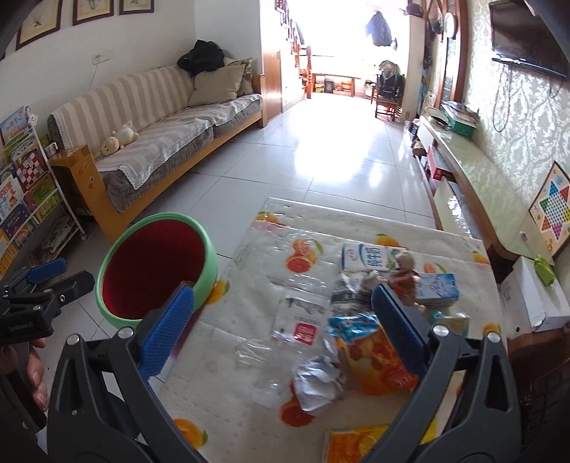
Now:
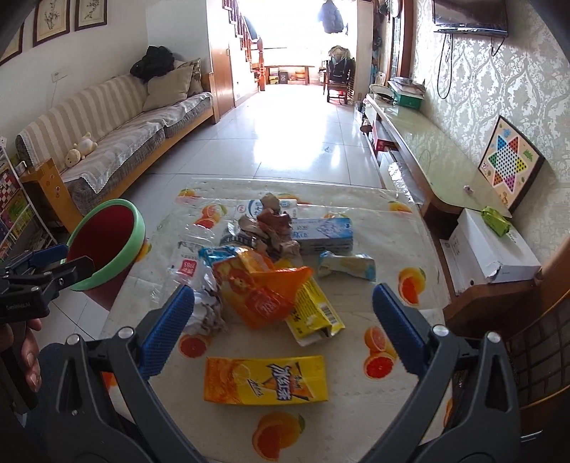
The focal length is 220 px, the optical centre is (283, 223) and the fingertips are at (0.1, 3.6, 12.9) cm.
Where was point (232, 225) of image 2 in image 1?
[346, 277]
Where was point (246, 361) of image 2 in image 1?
[373, 432]
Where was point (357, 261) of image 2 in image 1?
[461, 321]
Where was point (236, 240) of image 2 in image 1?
[357, 299]
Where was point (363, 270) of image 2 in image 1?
[462, 328]
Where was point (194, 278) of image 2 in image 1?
[314, 347]
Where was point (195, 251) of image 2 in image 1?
[315, 314]
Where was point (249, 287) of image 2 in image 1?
[390, 363]
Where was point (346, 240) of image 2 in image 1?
[453, 299]
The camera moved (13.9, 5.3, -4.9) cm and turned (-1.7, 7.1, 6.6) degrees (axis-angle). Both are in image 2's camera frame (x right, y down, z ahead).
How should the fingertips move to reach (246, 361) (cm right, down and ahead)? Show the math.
Same point in image 1: (373, 432)
Lens distortion: too large to triangulate
Estimated depth ≈ 19.9 cm
Right of the camera ≈ -4.0 cm
Down from the camera ≈ 14.8 cm
From the fingertips = (right, down, depth) - fingertips = (-4.0, 14.8, 19.9) - (0.1, 3.6, 12.9) = (-4.1, 11.2, 7.0) cm
Is that point where the fingertips would close? no
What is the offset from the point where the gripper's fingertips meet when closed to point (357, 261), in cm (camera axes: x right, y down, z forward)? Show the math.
Same point in image 1: (461, 321)
Lens distortion: too large to triangulate
Estimated depth ≈ 30.3 cm
Right of the camera ≈ 10.8 cm
Down from the camera ≈ 5.6 cm
From the fingertips = (right, down, depth) - fingertips = (10.8, 5.6, 30.3) - (0.1, 3.6, 12.9) = (10.7, 2.0, 17.4) cm
Is that point where the fingertips would close? no
